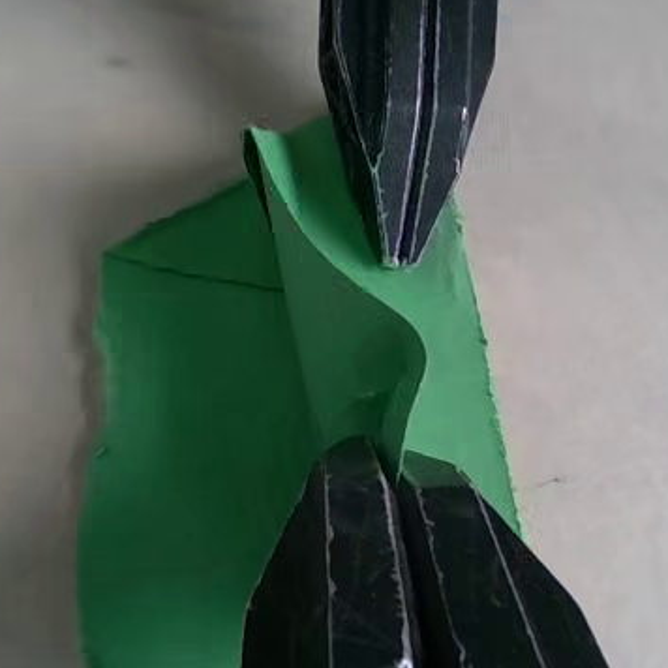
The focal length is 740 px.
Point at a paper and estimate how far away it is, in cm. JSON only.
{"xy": [259, 340], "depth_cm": 13.3}
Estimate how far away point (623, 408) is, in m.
0.150
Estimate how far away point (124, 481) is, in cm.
11.5
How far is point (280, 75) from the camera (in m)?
0.169
